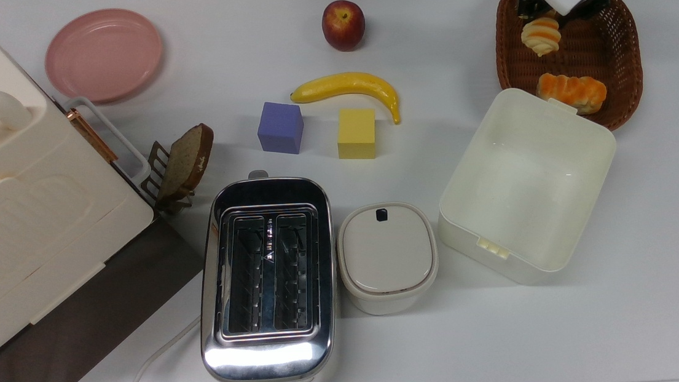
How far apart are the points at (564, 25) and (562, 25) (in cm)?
0.3
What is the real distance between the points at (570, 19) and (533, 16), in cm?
6.1
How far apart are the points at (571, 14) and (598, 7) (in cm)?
3.9
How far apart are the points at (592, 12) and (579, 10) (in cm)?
2.5
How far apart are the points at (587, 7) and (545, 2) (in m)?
0.087
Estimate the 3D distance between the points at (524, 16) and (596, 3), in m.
0.112
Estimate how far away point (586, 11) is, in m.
0.873
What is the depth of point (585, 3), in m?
0.786
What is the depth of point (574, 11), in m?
0.843
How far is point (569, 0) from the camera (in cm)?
70.8
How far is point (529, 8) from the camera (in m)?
0.872
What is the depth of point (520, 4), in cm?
84.2
